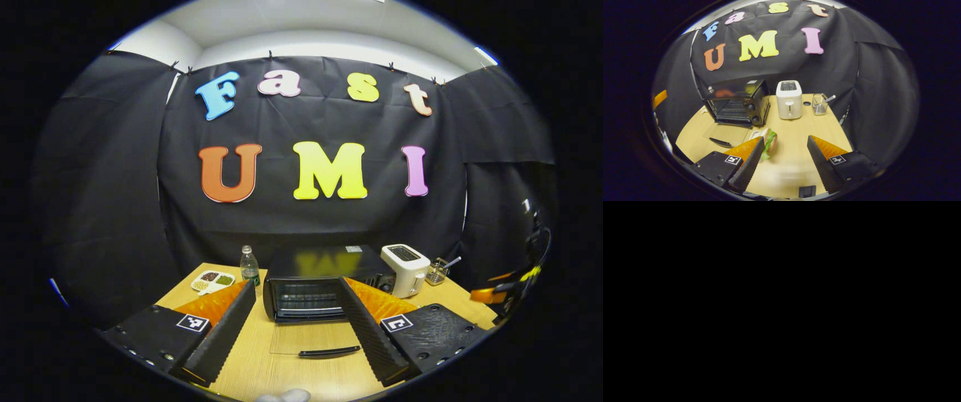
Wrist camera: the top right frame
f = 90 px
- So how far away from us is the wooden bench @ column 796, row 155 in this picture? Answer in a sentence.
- The camera depth at the wooden bench @ column 796, row 155 is 11 inches.
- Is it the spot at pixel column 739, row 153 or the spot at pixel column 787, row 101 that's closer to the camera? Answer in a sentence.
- Looking at the spot at pixel column 739, row 153 and the spot at pixel column 787, row 101, what sits nearer the lens is the spot at pixel column 739, row 153.
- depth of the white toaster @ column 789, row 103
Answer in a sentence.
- The white toaster @ column 789, row 103 lies at roughly 16 inches from the camera.
